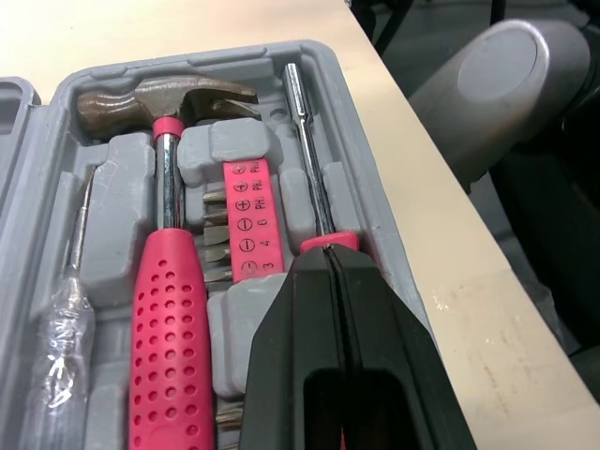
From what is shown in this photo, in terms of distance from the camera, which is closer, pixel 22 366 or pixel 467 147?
pixel 22 366

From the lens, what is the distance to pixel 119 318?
120 millimetres

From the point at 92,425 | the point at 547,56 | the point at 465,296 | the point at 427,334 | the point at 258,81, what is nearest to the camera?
the point at 427,334

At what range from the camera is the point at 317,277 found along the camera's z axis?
0.07 metres

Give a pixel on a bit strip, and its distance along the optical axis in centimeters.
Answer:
[248, 219], 12.5 centimeters

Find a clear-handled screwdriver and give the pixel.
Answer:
(66, 319)

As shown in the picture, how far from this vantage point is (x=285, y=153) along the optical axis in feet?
0.50

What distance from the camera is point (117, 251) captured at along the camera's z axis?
0.12 meters

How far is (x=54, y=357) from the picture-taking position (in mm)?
104

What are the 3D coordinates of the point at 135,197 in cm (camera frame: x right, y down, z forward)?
(-5.9, -0.9, 13.2)

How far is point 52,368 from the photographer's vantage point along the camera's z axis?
0.336ft

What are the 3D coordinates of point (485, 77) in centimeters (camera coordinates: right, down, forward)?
(13.4, -10.6, 26.8)

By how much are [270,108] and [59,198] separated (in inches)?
3.76

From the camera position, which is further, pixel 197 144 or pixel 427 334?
pixel 197 144

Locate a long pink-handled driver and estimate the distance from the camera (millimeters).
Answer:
(306, 149), 148 millimeters

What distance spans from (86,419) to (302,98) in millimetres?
136

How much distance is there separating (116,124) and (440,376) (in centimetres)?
16.2

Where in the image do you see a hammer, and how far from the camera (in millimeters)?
[168,309], 108 millimeters

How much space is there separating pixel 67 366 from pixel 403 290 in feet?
0.32

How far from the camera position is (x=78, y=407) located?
9.9cm

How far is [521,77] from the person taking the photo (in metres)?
0.25
